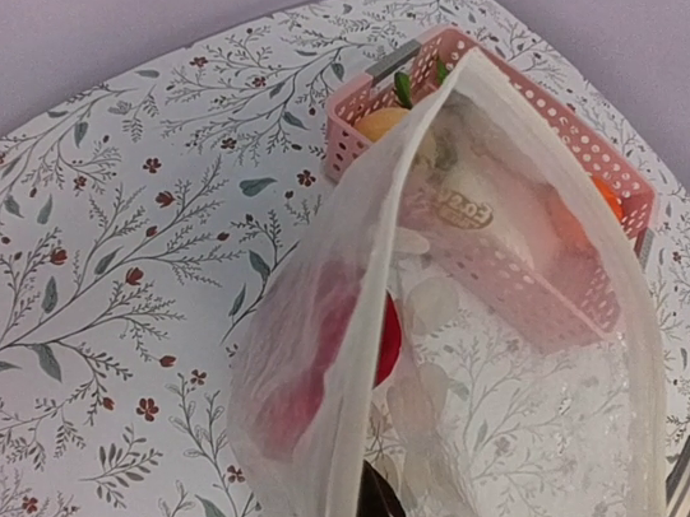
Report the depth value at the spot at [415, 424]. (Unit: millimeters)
306 mm

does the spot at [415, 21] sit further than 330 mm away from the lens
Yes

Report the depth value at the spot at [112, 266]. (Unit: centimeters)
32 cm

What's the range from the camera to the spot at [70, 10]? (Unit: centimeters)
31 cm

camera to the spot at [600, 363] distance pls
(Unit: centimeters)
34 cm

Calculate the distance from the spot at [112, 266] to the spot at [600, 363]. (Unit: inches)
17 in

